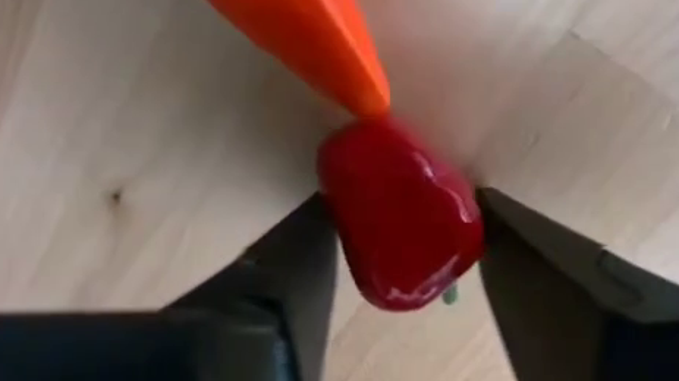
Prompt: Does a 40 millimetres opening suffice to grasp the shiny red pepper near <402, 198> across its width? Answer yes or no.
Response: yes

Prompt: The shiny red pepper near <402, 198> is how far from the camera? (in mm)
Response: 81

